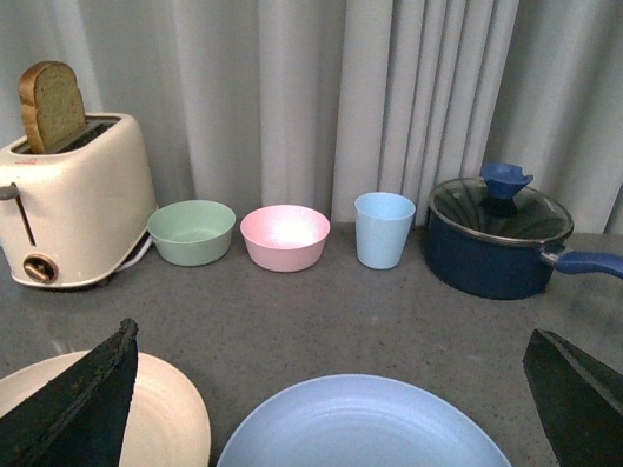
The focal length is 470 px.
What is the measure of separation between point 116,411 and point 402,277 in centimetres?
54.9

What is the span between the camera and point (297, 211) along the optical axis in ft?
2.235

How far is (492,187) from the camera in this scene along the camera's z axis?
581 millimetres

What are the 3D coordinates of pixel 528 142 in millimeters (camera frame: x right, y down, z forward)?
(304, -128, 672)

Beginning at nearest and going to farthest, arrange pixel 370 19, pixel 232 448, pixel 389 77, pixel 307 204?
pixel 232 448
pixel 370 19
pixel 389 77
pixel 307 204

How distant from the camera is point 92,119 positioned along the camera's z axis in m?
0.652

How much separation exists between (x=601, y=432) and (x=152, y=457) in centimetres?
36.6

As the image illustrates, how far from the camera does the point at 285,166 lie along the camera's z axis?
685 millimetres

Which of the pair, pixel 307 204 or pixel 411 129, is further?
pixel 307 204

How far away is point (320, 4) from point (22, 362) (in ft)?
1.746

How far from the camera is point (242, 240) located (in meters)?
0.674

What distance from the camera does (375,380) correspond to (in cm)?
42.2

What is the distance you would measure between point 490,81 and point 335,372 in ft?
1.376

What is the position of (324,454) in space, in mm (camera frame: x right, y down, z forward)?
(10, 180, 379)

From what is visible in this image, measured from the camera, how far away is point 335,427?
15.74 inches

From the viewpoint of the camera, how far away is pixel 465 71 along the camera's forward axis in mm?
607

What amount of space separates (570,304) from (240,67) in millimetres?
523

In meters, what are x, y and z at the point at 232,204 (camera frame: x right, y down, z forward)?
(-0.128, -0.048, 0.754)

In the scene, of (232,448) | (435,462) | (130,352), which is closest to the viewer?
(130,352)

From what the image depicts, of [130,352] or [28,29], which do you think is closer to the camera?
[130,352]

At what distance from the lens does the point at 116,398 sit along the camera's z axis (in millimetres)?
86

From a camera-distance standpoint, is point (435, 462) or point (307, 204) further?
point (307, 204)

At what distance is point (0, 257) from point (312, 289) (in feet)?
1.412
